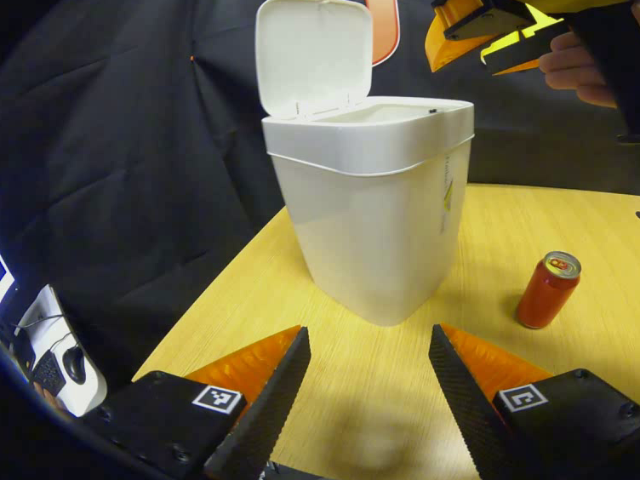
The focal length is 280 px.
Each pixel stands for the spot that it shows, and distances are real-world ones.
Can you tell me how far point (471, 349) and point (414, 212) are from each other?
0.506ft

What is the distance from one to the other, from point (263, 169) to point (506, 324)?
2.259 feet

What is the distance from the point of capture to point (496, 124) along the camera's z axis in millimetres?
435

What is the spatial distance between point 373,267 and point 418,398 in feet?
0.60

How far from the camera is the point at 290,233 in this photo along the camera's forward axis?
1.858 ft

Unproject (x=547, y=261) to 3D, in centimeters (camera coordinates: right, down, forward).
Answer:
(25.5, 3.4, 23.0)

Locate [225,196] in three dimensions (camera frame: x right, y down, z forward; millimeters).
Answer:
(-287, -142, 776)

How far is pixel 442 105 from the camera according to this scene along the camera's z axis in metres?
0.27

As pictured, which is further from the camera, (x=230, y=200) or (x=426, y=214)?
(x=230, y=200)

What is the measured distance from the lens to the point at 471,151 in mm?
512

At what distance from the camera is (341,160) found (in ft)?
0.65

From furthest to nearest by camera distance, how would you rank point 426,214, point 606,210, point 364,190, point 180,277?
point 180,277 > point 606,210 > point 426,214 > point 364,190

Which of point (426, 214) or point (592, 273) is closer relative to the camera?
point (426, 214)

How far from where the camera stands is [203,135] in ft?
2.18

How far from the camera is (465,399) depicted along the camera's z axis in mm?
77

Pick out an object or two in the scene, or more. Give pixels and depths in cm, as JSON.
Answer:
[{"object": "can", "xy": [549, 289], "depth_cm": 21.9}, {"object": "white bin", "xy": [376, 224], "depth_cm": 22.2}]

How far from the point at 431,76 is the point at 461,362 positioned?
56.7cm

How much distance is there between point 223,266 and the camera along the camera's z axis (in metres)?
0.85
